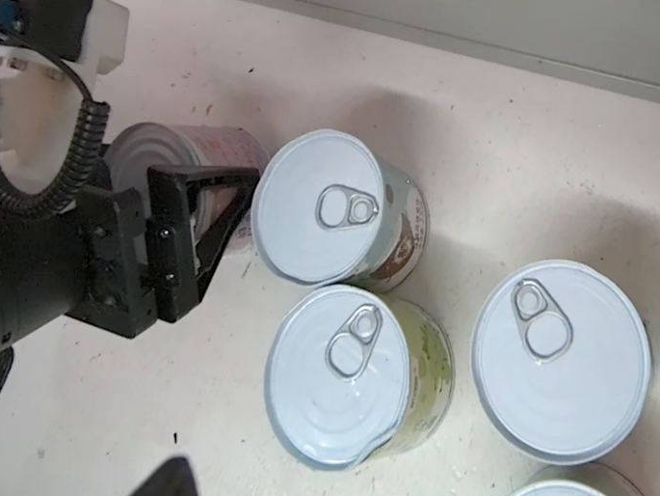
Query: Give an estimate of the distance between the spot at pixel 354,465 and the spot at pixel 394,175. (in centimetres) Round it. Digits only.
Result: 13
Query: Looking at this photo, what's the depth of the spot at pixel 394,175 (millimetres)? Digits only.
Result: 341
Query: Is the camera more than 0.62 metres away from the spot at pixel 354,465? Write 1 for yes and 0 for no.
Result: 0
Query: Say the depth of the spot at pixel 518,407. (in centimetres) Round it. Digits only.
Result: 27
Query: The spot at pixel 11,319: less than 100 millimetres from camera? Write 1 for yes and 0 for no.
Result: 0
